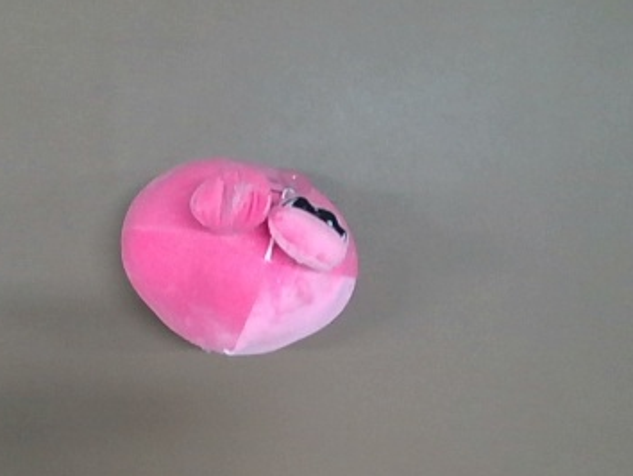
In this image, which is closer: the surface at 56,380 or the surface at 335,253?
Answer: The surface at 335,253
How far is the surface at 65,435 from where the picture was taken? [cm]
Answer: 61.7 cm
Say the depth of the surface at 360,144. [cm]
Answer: 62.7 cm
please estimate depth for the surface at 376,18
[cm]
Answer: 62.2 cm
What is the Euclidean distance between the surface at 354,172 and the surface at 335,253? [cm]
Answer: 18.3 cm
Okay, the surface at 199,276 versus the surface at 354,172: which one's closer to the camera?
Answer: The surface at 199,276
